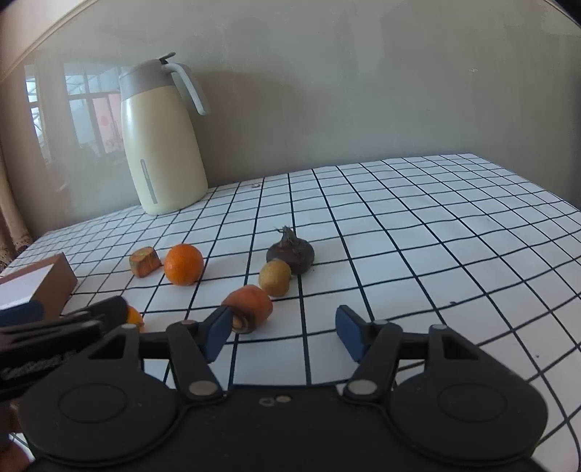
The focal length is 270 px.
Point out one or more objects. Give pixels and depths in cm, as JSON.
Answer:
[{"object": "carrot stub", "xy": [145, 261], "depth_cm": 25.9}, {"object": "jug", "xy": [161, 145], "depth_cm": 37.3}]

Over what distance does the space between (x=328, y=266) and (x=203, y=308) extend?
0.109 meters

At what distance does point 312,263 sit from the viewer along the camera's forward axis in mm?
223

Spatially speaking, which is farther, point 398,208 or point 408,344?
point 398,208

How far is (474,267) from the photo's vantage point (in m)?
0.185

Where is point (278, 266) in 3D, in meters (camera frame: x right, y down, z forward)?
(-0.005, 0.015, 0.197)

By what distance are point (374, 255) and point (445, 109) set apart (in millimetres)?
442

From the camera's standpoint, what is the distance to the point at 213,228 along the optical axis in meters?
0.339

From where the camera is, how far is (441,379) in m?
0.053

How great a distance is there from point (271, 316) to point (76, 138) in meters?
0.625

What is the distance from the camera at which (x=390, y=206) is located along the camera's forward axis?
0.308 meters

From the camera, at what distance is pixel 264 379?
143mm

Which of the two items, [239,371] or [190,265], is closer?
[239,371]

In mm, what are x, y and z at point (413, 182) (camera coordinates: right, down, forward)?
(192, -95, 366)

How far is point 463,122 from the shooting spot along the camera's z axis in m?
0.449

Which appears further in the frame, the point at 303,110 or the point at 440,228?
the point at 303,110

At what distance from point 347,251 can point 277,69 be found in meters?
0.378

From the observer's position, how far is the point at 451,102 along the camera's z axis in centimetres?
43.1
